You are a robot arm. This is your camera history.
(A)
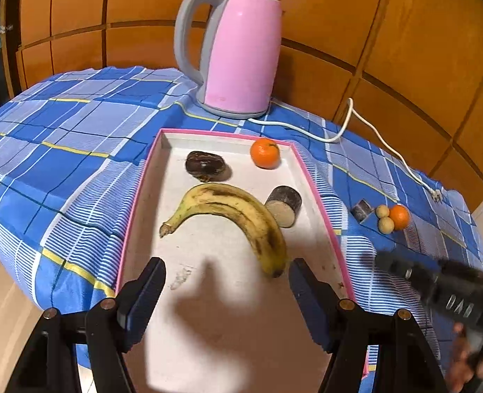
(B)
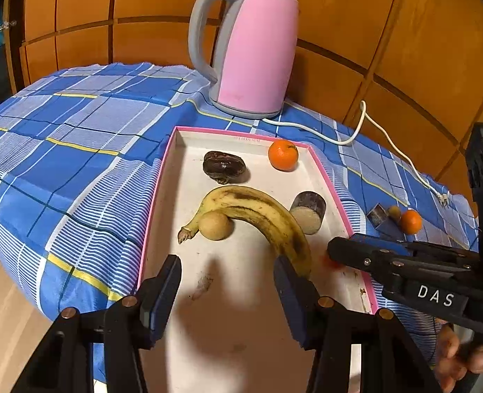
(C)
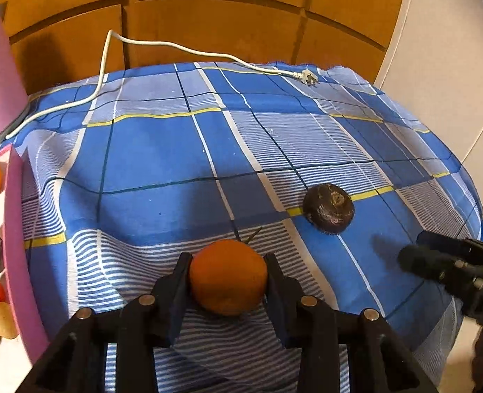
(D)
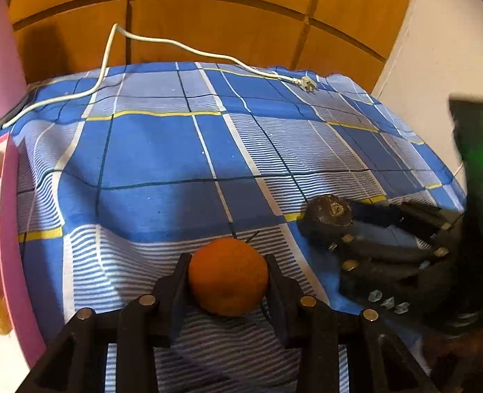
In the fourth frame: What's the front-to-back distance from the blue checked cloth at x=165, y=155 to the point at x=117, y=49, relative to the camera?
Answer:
0.115 m
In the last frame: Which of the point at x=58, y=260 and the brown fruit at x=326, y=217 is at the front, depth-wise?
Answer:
The point at x=58, y=260
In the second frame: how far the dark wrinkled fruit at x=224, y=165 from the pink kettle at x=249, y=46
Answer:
0.209 m
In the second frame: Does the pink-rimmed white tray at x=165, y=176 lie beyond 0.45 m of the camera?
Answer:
No
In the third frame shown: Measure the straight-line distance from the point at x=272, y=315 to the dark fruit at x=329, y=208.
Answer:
0.093 m
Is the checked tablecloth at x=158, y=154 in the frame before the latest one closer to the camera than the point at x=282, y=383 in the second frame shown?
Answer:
No
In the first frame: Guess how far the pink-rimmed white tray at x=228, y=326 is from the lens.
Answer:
0.146 m
